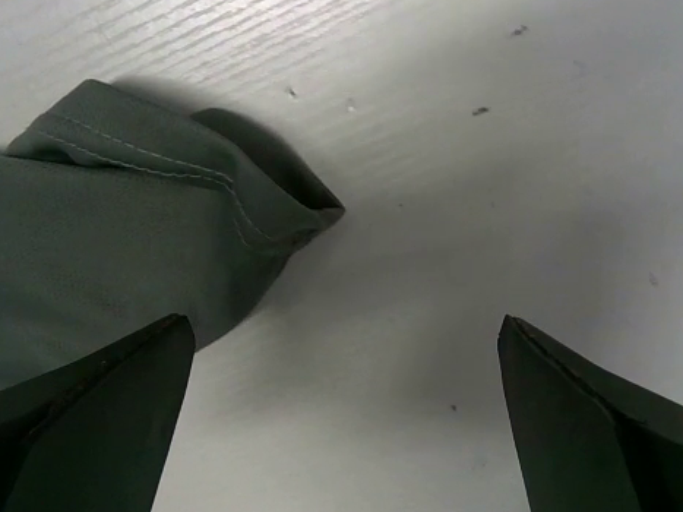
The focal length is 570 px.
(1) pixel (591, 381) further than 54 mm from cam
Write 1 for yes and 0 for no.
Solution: 1
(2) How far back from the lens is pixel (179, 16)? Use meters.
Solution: 0.153
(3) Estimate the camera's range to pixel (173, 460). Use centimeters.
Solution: 21.4
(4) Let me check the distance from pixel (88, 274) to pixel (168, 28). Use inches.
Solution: 3.2
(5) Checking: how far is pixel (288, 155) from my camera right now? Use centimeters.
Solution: 16.4
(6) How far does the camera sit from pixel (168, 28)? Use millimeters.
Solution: 155
